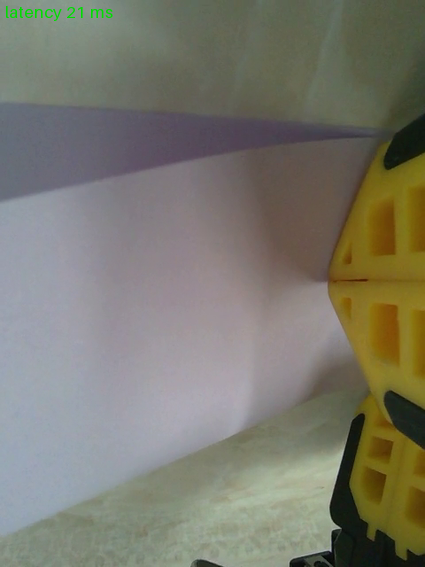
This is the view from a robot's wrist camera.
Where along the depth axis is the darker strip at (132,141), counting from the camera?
0.063 m
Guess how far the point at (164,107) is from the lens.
0.063 m
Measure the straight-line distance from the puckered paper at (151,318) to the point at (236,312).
0.022 m
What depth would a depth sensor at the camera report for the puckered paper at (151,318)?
0.089 m
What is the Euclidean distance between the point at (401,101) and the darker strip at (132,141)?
0.052 m
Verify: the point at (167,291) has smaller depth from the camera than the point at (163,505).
yes
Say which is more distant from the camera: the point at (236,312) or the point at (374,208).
the point at (236,312)
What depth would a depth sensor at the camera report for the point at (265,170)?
0.070 m
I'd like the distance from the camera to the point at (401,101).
0.066 m
